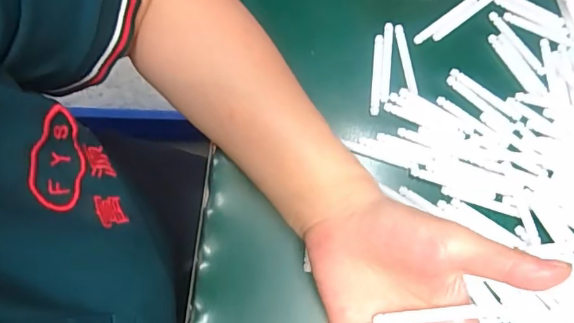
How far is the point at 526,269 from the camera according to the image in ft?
0.692

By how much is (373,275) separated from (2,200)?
174mm

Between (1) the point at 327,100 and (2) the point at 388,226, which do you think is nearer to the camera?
(2) the point at 388,226

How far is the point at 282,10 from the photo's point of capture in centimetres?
36.0

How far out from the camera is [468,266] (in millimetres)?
223

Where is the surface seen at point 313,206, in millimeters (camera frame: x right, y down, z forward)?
(15, 25, 267)

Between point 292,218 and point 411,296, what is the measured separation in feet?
0.263

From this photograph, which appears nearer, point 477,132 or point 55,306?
point 55,306

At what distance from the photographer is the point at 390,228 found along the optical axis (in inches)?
9.34

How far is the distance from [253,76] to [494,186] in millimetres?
179

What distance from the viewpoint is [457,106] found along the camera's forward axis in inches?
13.02

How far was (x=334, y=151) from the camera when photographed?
10.73 inches

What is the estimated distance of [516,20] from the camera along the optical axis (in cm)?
34.2

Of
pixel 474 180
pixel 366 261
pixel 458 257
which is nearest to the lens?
pixel 458 257

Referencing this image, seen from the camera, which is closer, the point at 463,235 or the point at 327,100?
the point at 463,235

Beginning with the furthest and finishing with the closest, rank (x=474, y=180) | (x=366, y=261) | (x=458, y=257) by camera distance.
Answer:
1. (x=474, y=180)
2. (x=366, y=261)
3. (x=458, y=257)

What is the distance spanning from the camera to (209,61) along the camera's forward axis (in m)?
0.286

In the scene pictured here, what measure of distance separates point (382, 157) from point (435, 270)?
0.113 meters

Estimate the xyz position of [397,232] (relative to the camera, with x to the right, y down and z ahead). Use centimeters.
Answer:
(5.6, 3.5, 23.5)

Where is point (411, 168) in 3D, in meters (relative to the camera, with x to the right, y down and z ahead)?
(0.087, 0.005, 0.325)

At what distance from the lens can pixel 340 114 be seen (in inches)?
13.29

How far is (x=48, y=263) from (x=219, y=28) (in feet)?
0.520

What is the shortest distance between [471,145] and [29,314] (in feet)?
0.896
